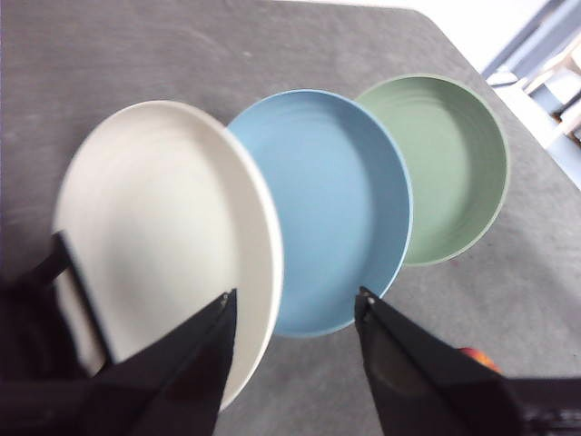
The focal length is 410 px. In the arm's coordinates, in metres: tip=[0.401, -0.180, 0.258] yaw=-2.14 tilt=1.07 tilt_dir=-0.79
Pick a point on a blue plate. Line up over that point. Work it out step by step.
Blue plate: pixel (331, 165)
Where the gripper would land: below the picture
Error right in the picture ≈ 0.075 m
Error up in the picture ≈ 0.191 m
Picture right, in the arm's axes = (cos(yaw), sin(yaw)) = (cos(-2.14), sin(-2.14)) = (-0.539, -0.842)
Picture up, in the arm's axes = (-sin(yaw), cos(yaw)) = (0.842, -0.539)
Move = error right × picture right + error up × picture up = 0.075 × (-0.539, -0.842) + 0.191 × (0.842, -0.539) = (0.120, -0.166) m
Goal = tip + move = (0.401, -0.180) + (0.120, -0.166) = (0.521, -0.346) m
Length of the move = √(0.120² + (-0.166)²) = 0.205 m
Lined up to begin with (within 0.02 m)? 0.205 ≥ 0.02, so no
